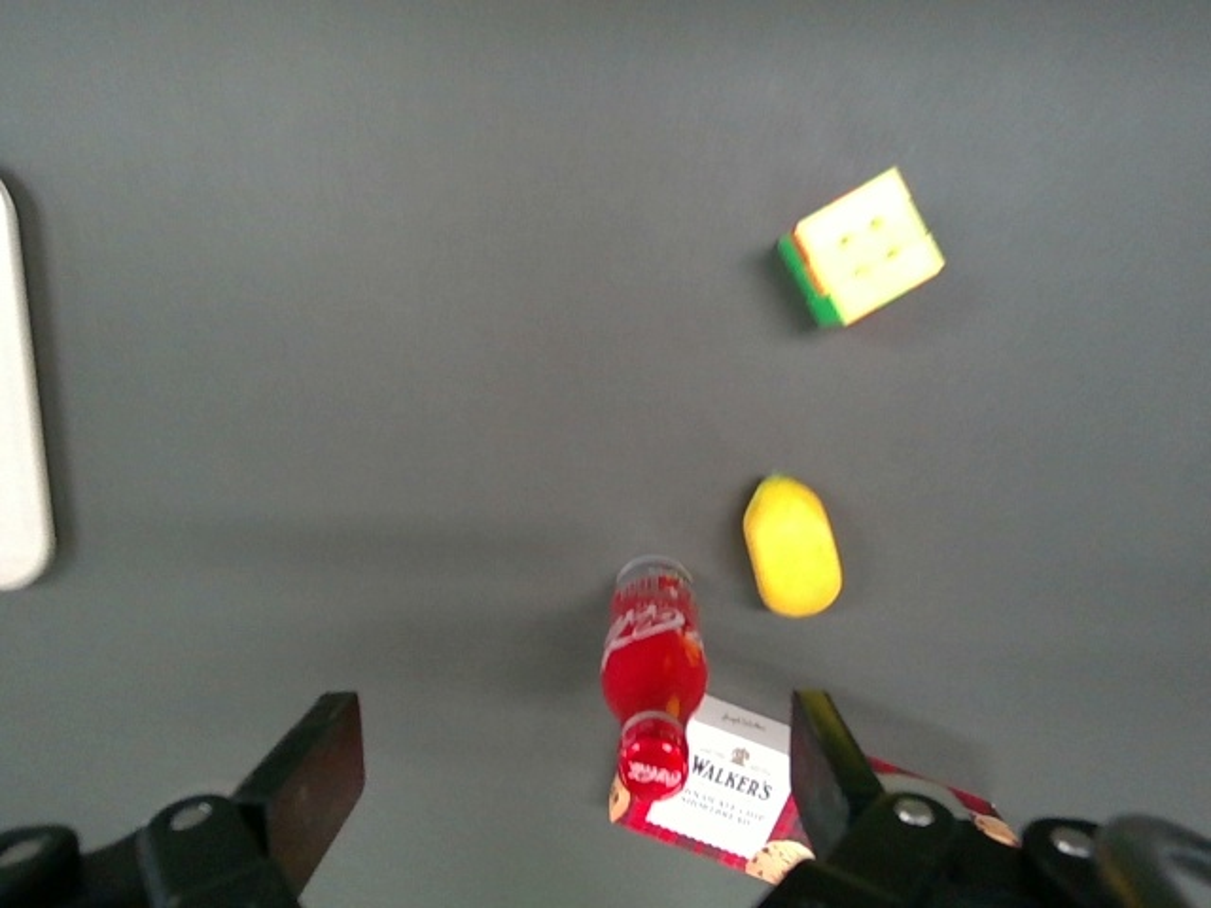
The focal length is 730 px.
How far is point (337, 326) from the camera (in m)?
0.437
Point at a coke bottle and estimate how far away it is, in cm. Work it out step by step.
Location: (653, 663)
Opposite edges: (602, 678), (706, 678)
Size in the image = 706 − 602 = 104 px
Physical size ≈ 4.9 cm
Distance = focal length × physical size ÷ size in the image = 730 × 4.9 ÷ 104 = 34.4 cm
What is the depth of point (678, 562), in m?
0.456
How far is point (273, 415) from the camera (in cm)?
44.7
